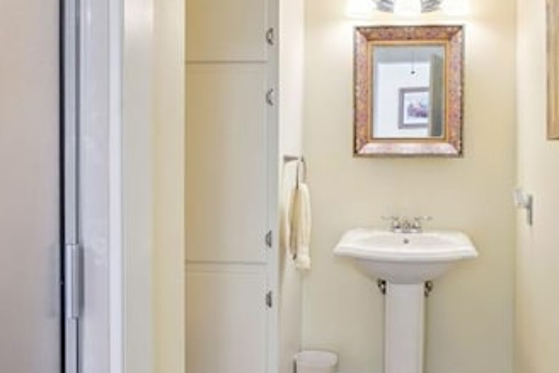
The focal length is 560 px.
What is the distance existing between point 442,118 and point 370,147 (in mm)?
395

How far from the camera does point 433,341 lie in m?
2.88

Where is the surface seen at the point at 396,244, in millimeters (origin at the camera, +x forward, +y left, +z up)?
(2663, -570, -279)

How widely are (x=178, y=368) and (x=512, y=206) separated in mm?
1899

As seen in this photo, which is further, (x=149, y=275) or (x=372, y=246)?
(x=372, y=246)

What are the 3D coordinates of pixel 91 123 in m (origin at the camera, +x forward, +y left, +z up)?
(1.15, 0.36, 0.12)

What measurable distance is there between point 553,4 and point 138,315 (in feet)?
5.34

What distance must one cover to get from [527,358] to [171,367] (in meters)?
1.66

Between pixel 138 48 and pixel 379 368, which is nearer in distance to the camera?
pixel 138 48

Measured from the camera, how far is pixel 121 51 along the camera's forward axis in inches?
45.2

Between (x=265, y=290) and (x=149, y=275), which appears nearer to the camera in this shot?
(x=149, y=275)

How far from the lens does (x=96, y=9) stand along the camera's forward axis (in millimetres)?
1133

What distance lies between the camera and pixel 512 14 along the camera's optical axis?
266cm

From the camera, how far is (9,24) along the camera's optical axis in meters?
1.00

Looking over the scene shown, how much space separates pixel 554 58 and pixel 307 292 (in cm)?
176

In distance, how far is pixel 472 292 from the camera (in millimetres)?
2810

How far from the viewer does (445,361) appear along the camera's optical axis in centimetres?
287

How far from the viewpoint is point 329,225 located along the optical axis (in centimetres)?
293

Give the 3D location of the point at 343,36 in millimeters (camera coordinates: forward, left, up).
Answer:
(2857, -338, 782)

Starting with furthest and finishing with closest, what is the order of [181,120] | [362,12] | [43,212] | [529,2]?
[362,12] → [529,2] → [181,120] → [43,212]

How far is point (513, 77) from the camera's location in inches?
106

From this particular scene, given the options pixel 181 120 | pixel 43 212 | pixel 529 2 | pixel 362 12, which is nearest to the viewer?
pixel 43 212

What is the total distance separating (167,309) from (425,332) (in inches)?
71.5
